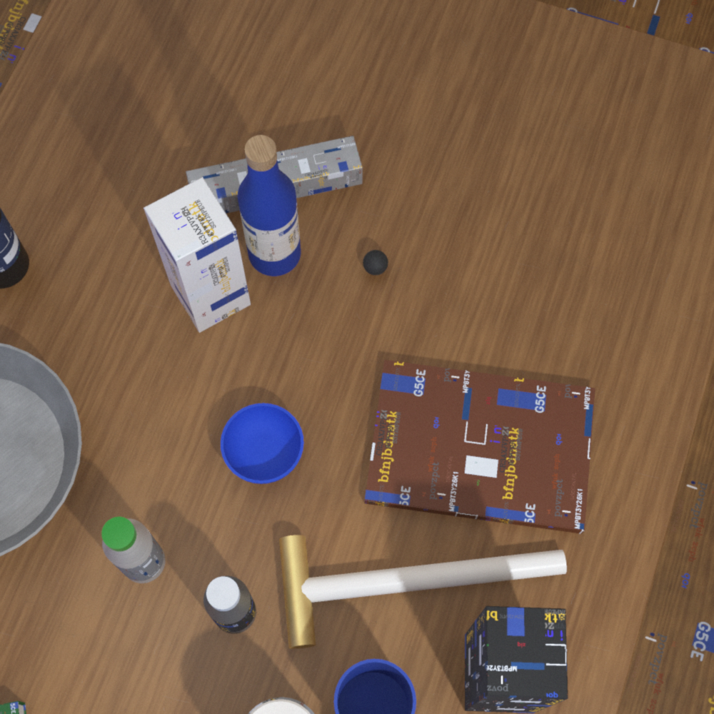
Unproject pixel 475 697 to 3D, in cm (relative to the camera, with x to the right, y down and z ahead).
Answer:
(10.8, 31.1, 108.3)

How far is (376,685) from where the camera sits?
1.183 metres

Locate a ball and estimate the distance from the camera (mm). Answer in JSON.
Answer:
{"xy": [375, 262], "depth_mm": 1316}

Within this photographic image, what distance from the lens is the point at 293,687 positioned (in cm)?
118.5

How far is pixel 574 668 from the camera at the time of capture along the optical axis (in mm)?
1194

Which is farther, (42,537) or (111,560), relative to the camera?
(42,537)

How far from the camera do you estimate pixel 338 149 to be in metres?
1.350

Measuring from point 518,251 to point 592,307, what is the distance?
10.5 centimetres

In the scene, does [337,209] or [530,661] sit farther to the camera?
[337,209]

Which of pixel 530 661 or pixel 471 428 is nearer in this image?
pixel 530 661

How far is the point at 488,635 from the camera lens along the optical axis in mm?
1008

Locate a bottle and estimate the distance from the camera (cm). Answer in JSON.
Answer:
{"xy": [268, 210], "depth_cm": 119.9}

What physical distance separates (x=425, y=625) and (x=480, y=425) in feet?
0.711

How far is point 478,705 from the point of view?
3.594 feet

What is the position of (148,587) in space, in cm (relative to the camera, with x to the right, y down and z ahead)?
(-21.3, 23.6, 121.9)

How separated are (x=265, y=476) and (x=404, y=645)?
8.83 inches

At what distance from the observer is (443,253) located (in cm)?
135.0

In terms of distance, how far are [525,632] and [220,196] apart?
600 millimetres

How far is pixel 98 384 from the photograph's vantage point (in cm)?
129.3
